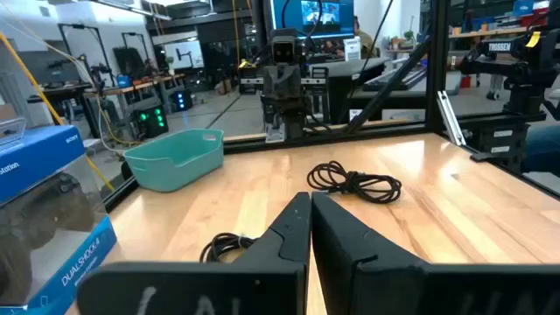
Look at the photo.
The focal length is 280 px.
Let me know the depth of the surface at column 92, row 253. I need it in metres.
0.366 m
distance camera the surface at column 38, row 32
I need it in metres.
3.850 m
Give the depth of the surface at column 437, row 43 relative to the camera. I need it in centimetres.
66.2 cm
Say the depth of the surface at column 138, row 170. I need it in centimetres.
56.7 cm
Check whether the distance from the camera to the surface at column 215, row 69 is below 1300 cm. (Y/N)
Y
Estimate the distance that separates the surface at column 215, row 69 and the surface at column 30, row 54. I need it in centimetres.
285.7 cm
